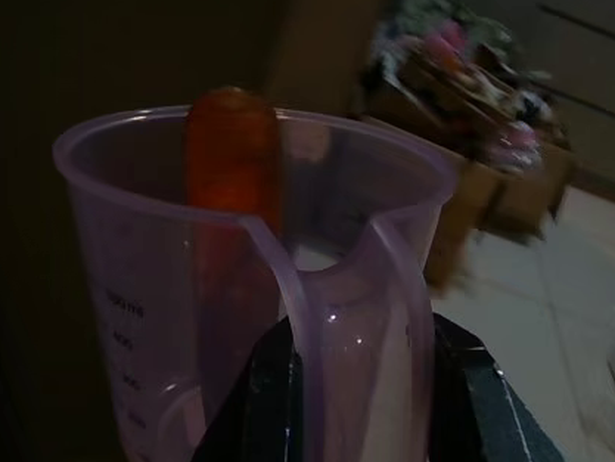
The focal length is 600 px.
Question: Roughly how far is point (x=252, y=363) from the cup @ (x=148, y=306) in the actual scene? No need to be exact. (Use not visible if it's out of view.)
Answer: Straight line: 5 cm.

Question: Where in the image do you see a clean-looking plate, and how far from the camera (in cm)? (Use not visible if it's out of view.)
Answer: not visible

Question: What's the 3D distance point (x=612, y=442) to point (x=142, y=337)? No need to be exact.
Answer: Around 134 cm, point to point.

